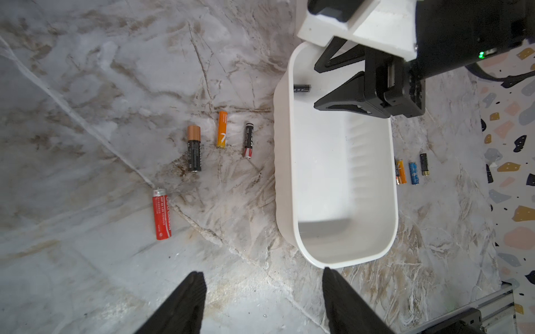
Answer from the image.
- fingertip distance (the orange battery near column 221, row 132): 16.7 centimetres
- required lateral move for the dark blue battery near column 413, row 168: Right
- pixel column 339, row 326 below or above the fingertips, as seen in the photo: Below
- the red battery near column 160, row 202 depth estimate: 19.0 centimetres
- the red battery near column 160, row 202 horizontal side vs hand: Left
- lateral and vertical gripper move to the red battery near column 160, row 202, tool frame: Left 10.5 centimetres and down 2.2 centimetres
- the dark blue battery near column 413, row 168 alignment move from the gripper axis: Right 29.3 centimetres and down 7.0 centimetres
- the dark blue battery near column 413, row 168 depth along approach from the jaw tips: 27.1 centimetres
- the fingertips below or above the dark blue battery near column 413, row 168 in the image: Below
